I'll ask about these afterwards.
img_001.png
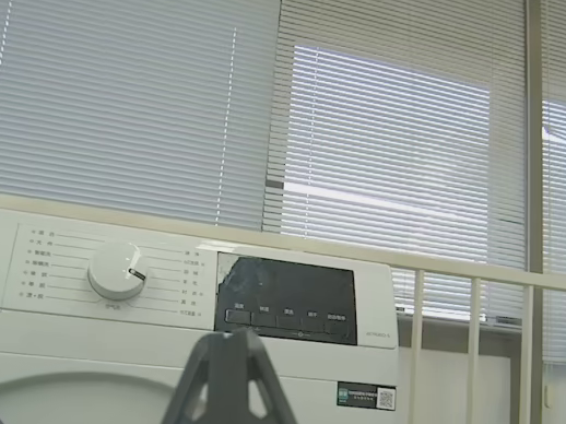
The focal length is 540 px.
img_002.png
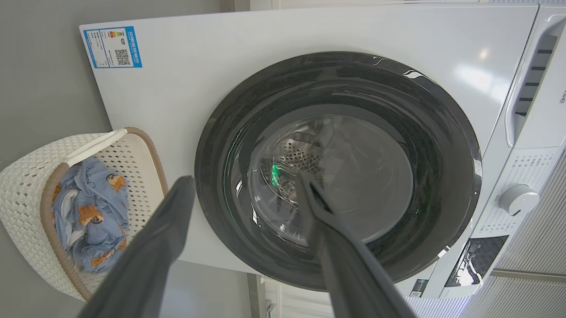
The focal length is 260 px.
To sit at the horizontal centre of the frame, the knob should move left.
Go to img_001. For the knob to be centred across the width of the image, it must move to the right.
